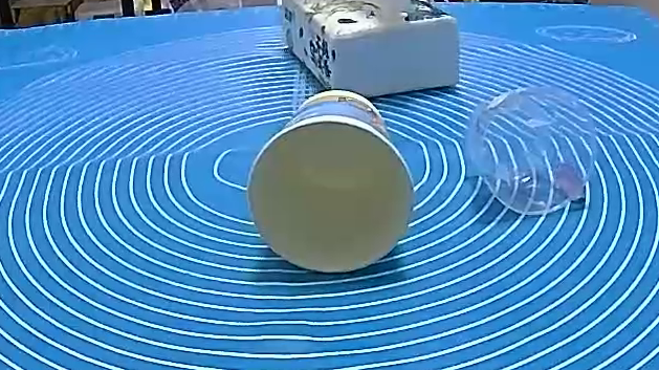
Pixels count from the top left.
From where the picture was taken, the cream paper cup seen at 326,185 is about 32.5 cm away.
The cream paper cup seen at 326,185 is roughly 6.7 cm across.
Relative to the camera, the tissue box seen at 337,34 sits at a depth of 48.1 cm.
